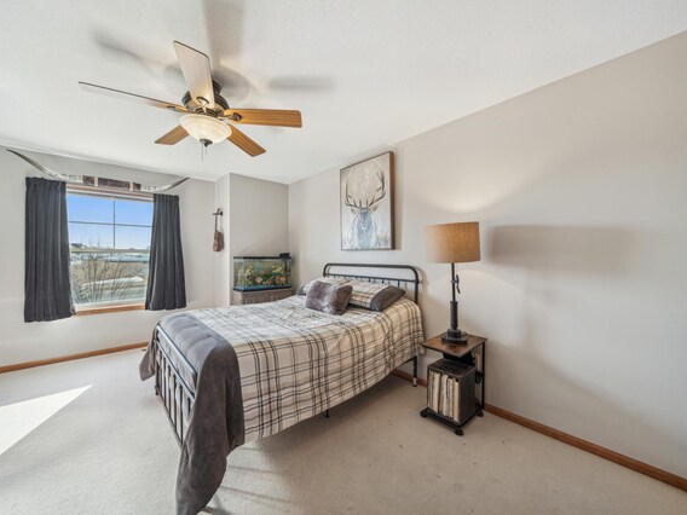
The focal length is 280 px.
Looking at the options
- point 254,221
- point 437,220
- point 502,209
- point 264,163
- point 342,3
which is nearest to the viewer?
point 342,3

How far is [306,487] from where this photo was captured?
1578 millimetres

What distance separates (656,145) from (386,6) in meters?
1.79

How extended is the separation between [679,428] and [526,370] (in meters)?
0.75

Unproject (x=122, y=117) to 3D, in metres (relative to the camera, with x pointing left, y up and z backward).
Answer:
(1.96, 1.24, -2.35)

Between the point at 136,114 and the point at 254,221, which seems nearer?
the point at 136,114

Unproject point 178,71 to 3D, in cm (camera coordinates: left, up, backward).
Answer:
(111, 124, -179)

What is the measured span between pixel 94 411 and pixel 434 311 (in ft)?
10.4

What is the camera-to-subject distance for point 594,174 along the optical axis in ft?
6.39

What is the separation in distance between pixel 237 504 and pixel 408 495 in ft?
3.05

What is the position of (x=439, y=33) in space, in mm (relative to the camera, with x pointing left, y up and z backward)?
(-531, 1256, -1577)

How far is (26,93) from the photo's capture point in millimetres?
1966

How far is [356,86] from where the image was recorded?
6.68 feet

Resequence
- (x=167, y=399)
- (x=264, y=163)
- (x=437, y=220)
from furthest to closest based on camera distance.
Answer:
(x=264, y=163), (x=437, y=220), (x=167, y=399)

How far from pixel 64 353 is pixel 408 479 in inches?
163

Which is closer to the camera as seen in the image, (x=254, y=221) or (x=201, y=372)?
(x=201, y=372)

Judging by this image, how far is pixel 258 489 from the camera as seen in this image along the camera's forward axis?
1.56 metres

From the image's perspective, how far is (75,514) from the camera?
1351mm

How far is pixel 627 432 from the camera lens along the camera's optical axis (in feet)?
6.04

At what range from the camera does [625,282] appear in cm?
184

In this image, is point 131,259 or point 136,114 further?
point 131,259

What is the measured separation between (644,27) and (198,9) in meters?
2.40

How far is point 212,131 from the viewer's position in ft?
6.20
